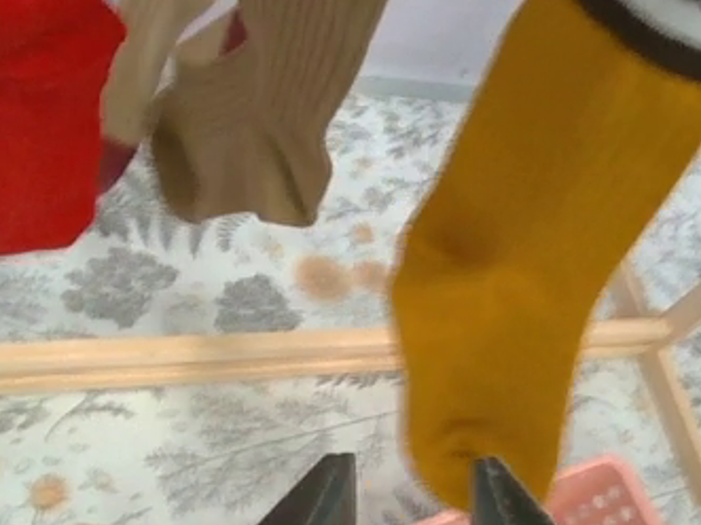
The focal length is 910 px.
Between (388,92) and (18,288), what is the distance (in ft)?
1.181

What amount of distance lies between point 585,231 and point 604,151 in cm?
2.8

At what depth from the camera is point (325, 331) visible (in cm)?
58.3

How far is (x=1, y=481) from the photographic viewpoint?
500 millimetres

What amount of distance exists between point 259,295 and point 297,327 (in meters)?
0.034

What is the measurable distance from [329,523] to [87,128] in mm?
264

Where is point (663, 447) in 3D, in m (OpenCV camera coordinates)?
(0.245, 0.144, 0.683)

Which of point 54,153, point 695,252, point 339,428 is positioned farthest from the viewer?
point 695,252

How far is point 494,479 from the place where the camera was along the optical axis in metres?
0.123

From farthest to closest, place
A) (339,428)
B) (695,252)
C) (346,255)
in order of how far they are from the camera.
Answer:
(695,252) → (346,255) → (339,428)

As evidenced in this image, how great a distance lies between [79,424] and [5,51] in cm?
28.1

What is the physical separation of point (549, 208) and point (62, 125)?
17.8cm

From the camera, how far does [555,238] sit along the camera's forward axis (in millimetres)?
280

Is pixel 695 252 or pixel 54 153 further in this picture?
pixel 695 252

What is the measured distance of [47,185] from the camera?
364 millimetres

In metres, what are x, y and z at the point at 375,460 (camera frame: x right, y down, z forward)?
(0.017, 0.130, 0.588)

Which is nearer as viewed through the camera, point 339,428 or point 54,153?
point 54,153

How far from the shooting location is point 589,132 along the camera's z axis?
258 mm

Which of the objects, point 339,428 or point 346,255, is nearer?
point 339,428

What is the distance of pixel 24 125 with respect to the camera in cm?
33.6

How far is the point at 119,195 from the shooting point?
0.635m

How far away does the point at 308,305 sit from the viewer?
63.8 centimetres

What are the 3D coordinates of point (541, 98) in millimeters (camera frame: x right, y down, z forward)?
(56, -47, 266)
